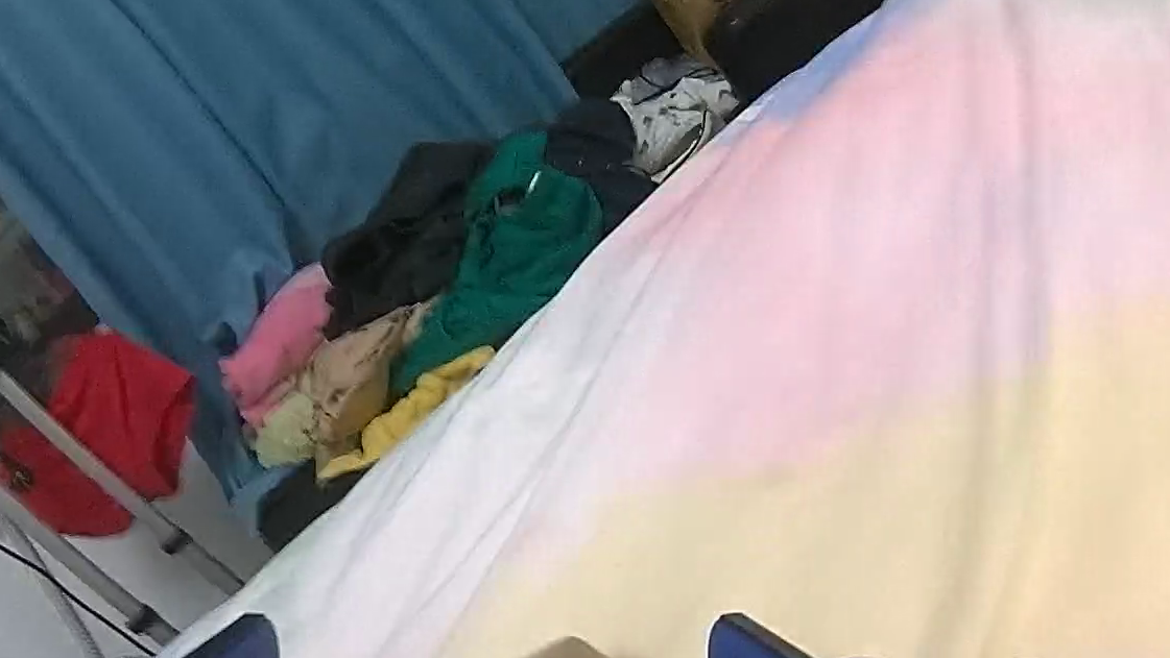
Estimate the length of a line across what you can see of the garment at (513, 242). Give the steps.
Actual size ≈ 34.0 cm
Edge pixels: (426, 371), (562, 172)
Size in pixels = √((562 - 426)² + (371 - 172)²) = 241 px
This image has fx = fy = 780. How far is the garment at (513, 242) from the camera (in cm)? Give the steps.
Depth = focal length × actual size / size in pixels = 780 × 34.0 / 241 = 110.0 cm
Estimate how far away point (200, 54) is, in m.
1.221
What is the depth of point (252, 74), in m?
1.271
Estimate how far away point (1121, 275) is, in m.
0.223
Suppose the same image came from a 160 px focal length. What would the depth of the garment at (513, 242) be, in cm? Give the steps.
Depth = focal length × actual size / size in pixels = 160 × 34.0 / 241 = 22.6 cm
